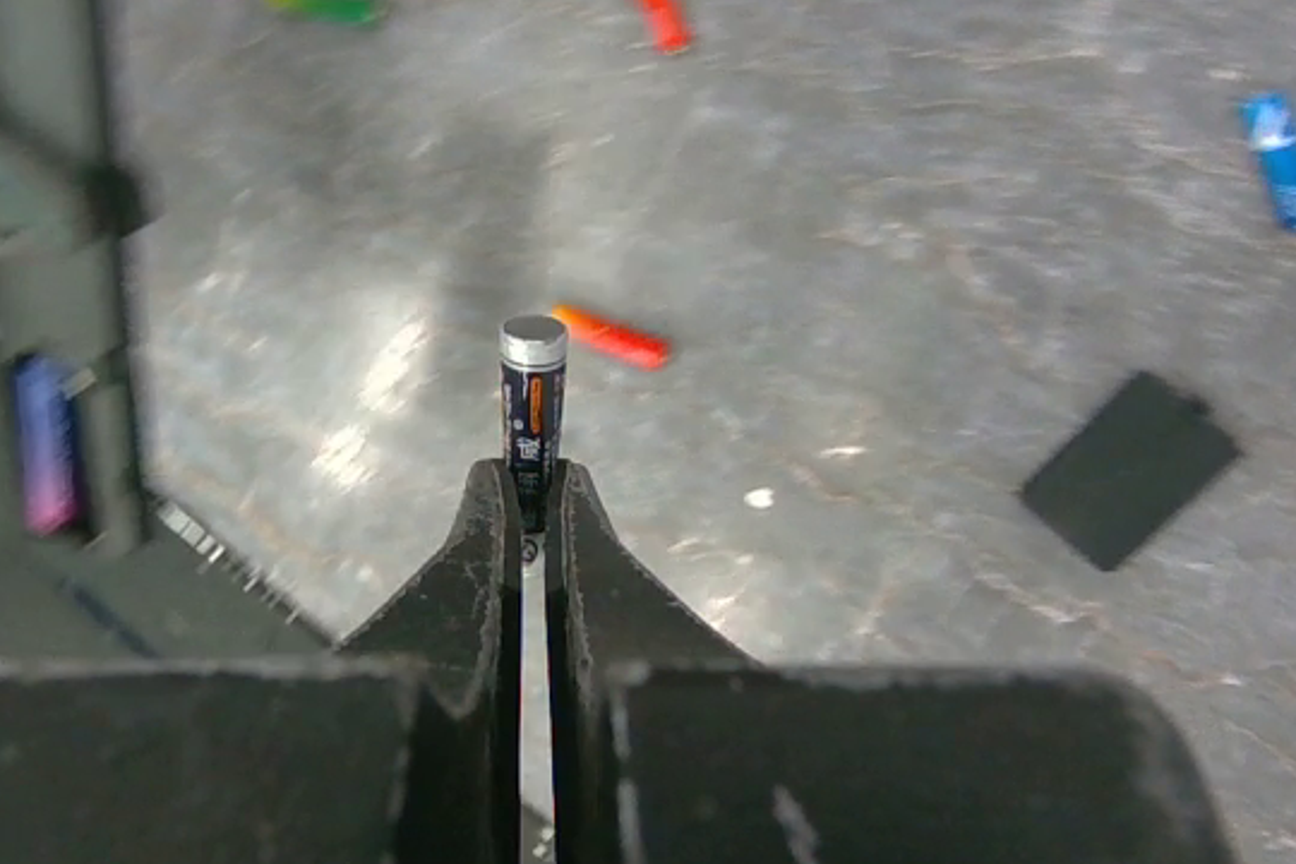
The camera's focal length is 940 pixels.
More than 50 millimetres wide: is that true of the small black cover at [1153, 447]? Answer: Nope.
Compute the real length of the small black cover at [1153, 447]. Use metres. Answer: 0.06 metres.
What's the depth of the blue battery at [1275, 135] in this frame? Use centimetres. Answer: 27 centimetres.
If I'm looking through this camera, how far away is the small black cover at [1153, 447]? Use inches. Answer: 11 inches.
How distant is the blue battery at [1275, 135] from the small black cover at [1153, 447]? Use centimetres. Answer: 10 centimetres.
